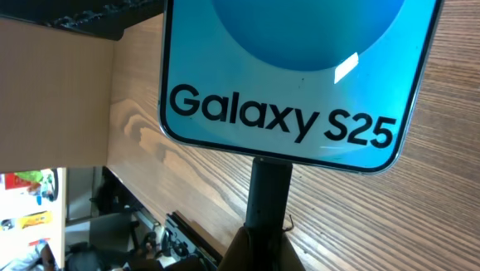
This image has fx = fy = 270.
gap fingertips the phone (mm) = 60
